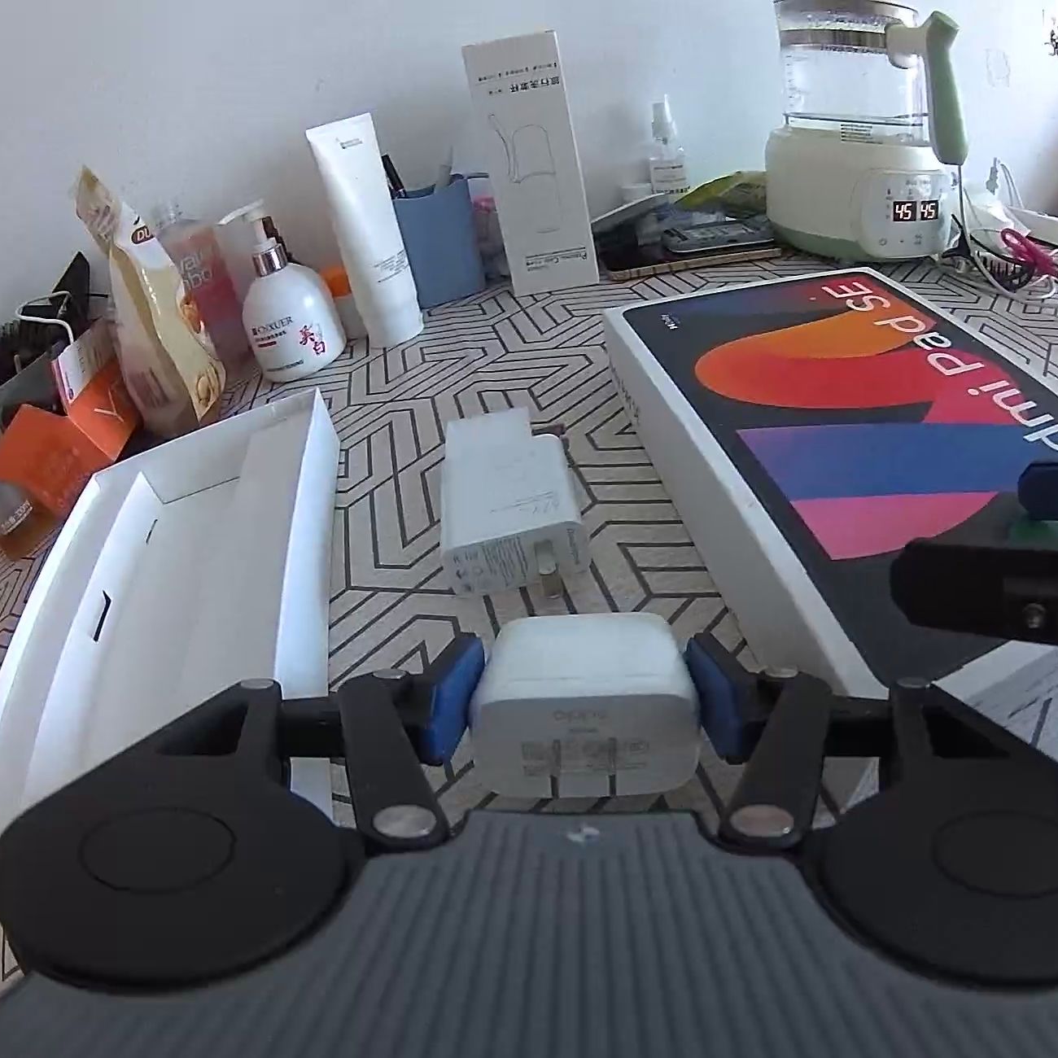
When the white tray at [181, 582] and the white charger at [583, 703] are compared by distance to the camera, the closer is the white charger.
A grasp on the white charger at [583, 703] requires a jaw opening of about 0.048 m.
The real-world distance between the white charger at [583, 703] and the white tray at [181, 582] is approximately 0.244 m.
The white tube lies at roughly 0.355 m from the camera.
